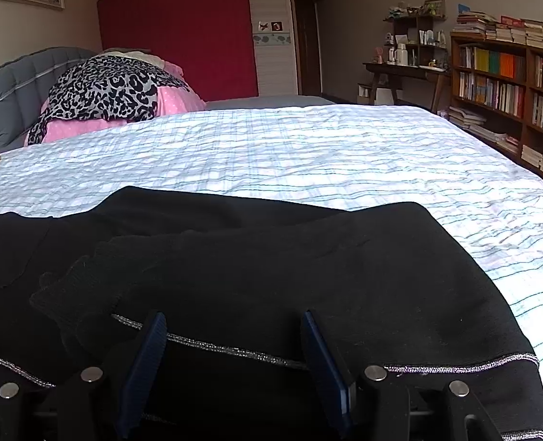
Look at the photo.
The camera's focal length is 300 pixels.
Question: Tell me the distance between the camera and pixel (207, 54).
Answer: By my estimate, pixel (207, 54) is 301.8 centimetres from the camera.

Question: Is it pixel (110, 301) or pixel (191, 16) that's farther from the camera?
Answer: Out of pixel (110, 301) and pixel (191, 16), the one further from the camera is pixel (191, 16).

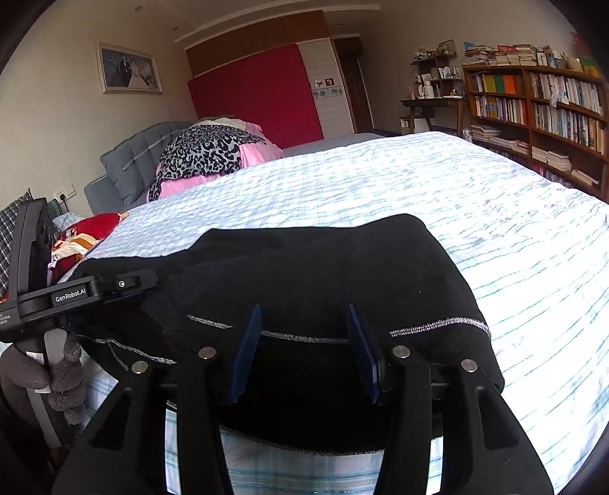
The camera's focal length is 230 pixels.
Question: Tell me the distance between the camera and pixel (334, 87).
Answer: By my estimate, pixel (334, 87) is 315.9 centimetres from the camera.

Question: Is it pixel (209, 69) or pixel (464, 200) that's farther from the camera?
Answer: Out of pixel (209, 69) and pixel (464, 200), the one further from the camera is pixel (209, 69).

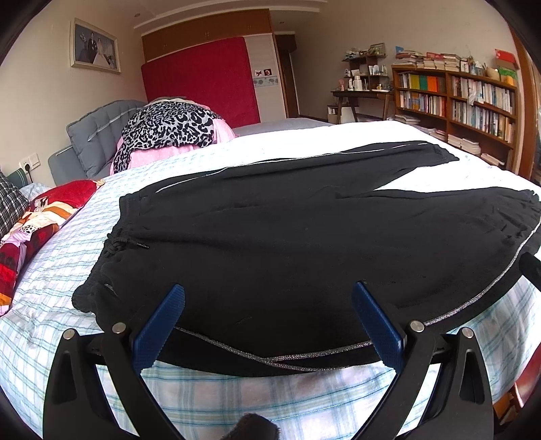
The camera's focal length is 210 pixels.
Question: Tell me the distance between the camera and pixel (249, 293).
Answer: By my estimate, pixel (249, 293) is 16.4 centimetres from the camera.

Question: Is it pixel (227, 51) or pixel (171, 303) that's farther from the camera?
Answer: Out of pixel (227, 51) and pixel (171, 303), the one further from the camera is pixel (227, 51).

